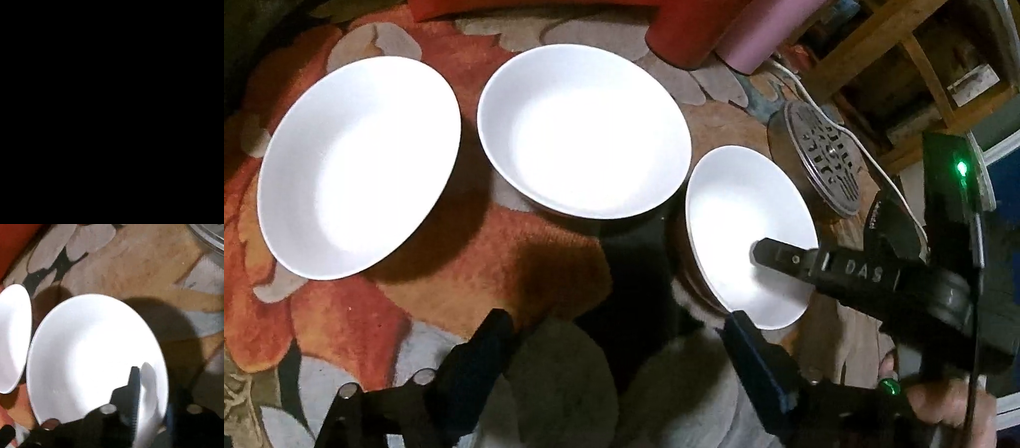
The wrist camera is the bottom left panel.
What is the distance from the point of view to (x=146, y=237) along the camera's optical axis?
0.156 meters

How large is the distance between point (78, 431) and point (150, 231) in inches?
6.68

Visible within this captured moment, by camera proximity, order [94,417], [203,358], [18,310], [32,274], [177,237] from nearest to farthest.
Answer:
[94,417]
[203,358]
[177,237]
[18,310]
[32,274]

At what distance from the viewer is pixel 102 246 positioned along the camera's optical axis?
18.1 centimetres

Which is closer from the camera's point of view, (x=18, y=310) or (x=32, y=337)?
(x=32, y=337)

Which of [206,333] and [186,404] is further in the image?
[206,333]

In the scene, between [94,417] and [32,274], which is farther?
[32,274]

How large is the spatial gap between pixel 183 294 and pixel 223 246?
51mm

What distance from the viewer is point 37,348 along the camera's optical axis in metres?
0.139

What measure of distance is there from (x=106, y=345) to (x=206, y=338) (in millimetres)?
74

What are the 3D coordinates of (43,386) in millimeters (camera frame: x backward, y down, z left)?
(-139, 40, 56)

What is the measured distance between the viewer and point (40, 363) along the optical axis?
0.141m

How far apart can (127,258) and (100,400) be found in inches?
5.02

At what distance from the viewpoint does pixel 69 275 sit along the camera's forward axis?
198 mm

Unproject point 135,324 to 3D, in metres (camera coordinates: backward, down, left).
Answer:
(-0.097, -0.006, -0.013)

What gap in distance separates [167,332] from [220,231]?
8.3 centimetres

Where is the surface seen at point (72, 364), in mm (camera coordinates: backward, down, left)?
(-151, 23, 33)

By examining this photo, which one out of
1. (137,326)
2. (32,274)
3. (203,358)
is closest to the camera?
(137,326)

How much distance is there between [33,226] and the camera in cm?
22.5

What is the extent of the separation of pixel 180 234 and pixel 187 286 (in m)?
0.053

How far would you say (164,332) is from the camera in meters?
0.136

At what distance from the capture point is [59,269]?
210 millimetres

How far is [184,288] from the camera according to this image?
0.132m
